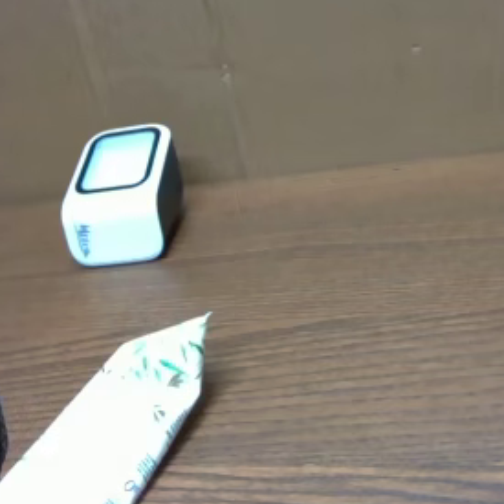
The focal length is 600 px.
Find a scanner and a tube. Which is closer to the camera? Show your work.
Scanner: at (120, 197), depth ~ 51.3 cm
Tube: at (103, 437), depth ~ 30.0 cm
Depths: 30.0 < 51.3
Answer: tube
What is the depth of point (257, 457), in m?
0.315
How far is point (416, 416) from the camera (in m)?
0.319
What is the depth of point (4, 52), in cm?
63.9
